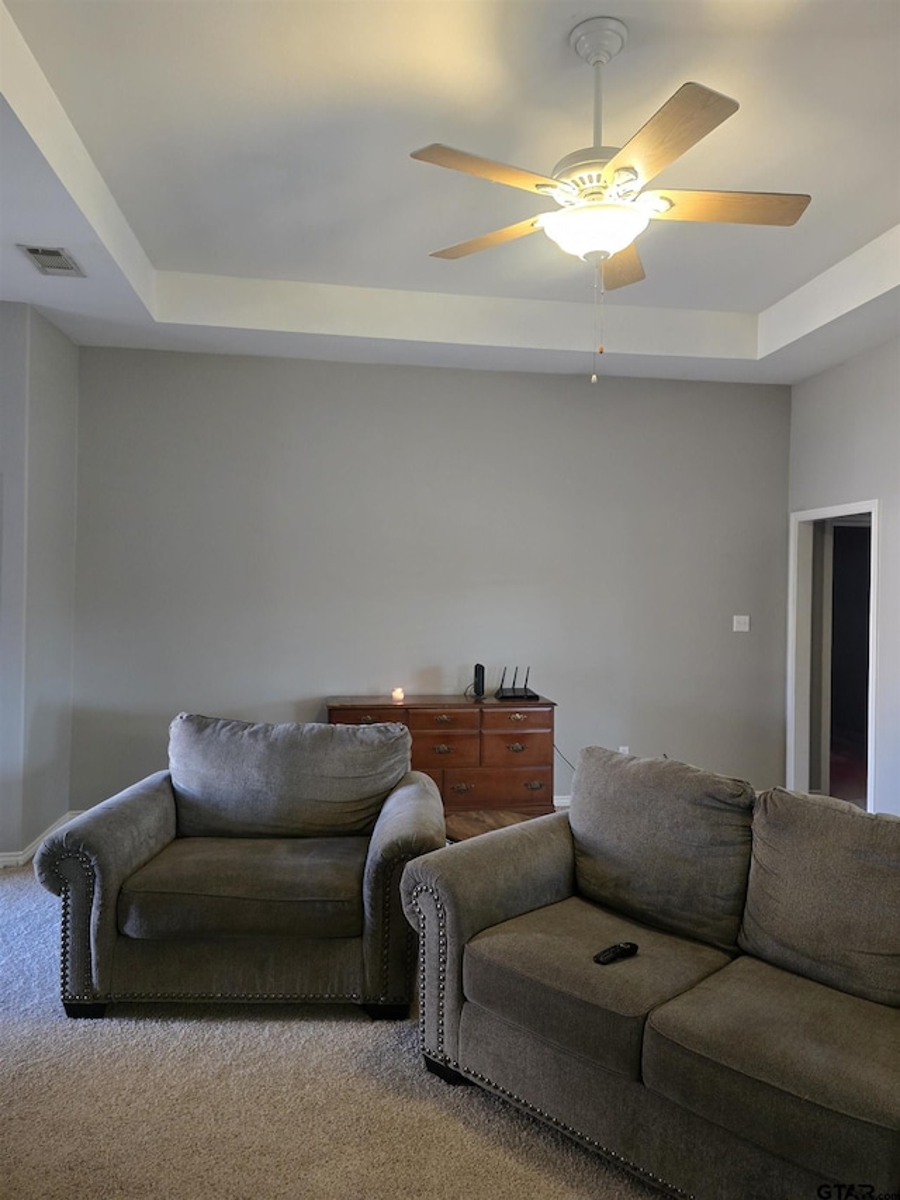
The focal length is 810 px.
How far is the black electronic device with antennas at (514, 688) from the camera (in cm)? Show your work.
Opposite edges: (494, 696), (539, 696)
Actual span across the view ≈ 27.9 cm
Span in the image = 539 - 494 = 45 px
Depth = focal length · actual span / span in the image = 810 · 27.9 / 45 = 502.2 cm
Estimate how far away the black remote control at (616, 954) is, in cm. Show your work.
Opposite edges: (593, 960), (638, 946)
Actual span across the view ≈ 12.5 cm
Span in the image = √((638 - 593)² + (960 - 946)²) = 47 px
Depth = focal length · actual span / span in the image = 810 · 12.5 / 47 = 215.4 cm
